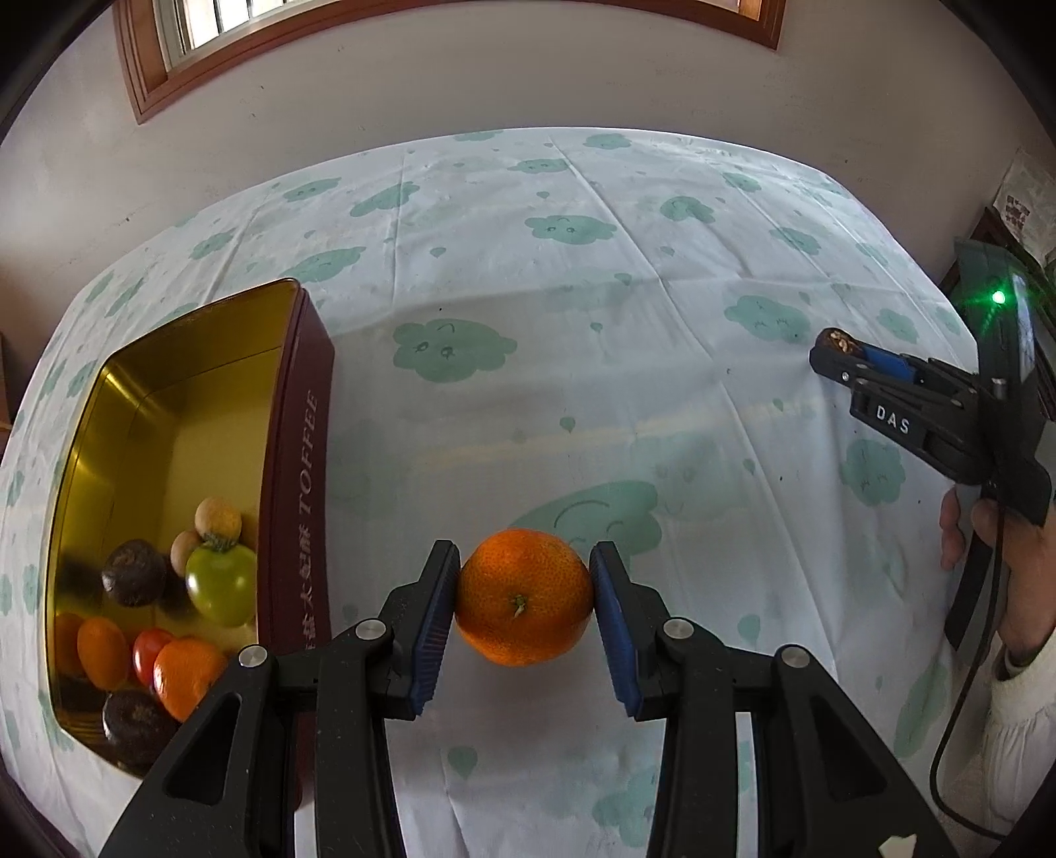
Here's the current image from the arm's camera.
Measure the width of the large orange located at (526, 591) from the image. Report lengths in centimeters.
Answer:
~3.6 centimeters
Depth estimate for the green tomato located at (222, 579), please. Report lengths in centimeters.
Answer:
~12.0 centimeters
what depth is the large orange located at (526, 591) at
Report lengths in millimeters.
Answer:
~96 millimeters
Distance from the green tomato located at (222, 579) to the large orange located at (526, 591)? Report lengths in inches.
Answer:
~4.8 inches
